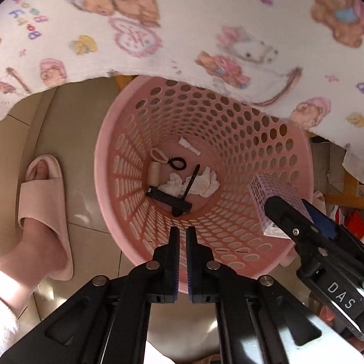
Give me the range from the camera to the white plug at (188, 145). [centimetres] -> 34.7 cm
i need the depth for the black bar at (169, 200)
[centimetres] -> 34.1 cm
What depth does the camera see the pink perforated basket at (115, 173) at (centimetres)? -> 14.6 cm
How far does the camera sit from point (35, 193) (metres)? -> 0.228 m
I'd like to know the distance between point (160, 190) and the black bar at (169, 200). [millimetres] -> 27 mm
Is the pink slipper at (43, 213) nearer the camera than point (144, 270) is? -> no
